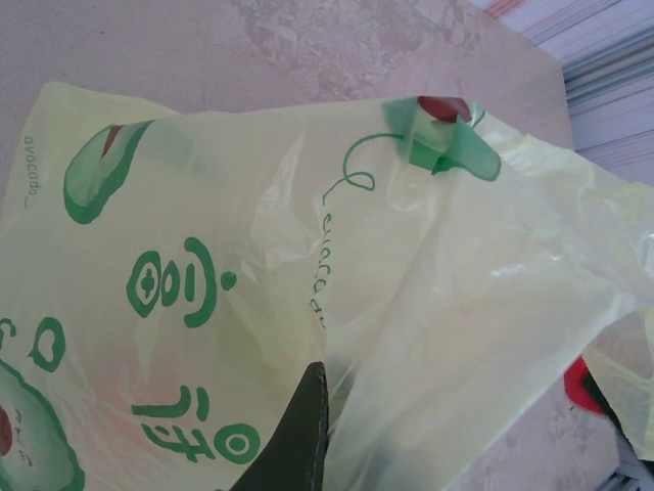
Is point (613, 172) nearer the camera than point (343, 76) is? Nope.
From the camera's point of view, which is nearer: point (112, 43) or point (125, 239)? Point (125, 239).
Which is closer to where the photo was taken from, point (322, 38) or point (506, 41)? Point (322, 38).
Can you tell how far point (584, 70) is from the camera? 28.4 inches.
